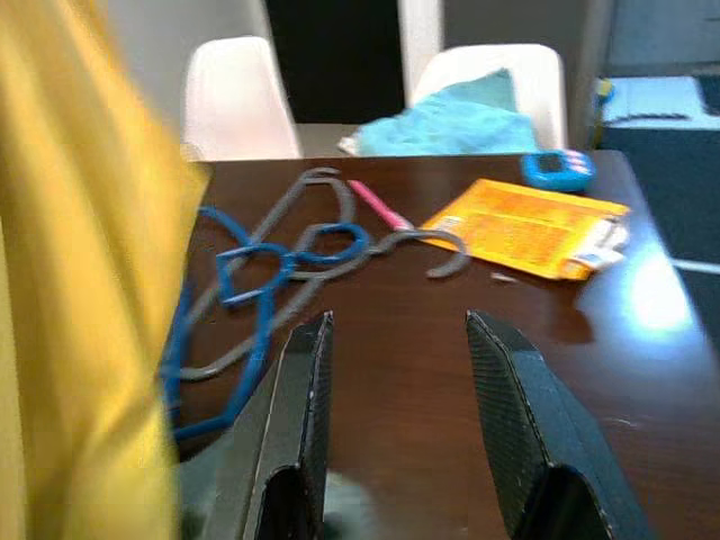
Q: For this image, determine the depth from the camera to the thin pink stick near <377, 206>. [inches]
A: 17.9
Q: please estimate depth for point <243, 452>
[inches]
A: 2.7
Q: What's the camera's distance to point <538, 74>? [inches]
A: 31.1
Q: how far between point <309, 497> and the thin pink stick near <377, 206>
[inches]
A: 15.6
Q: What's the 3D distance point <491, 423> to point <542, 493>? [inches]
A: 0.9
